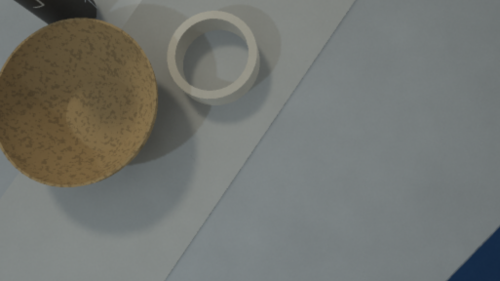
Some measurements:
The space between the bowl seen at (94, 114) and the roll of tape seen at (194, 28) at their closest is 2 centimetres.
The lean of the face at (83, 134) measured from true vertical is 90°.
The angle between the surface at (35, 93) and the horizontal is 46°.
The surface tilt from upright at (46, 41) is 24°.
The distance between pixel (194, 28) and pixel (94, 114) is 14 centimetres.
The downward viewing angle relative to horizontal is 77°.
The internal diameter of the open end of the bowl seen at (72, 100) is 16 centimetres.
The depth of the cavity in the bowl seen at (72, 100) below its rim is 5 centimetres.
